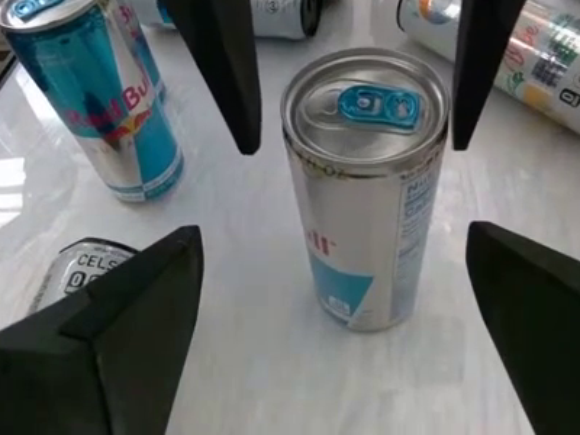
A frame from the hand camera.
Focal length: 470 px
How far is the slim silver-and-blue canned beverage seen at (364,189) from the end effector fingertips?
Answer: Approximately 3.6 cm.
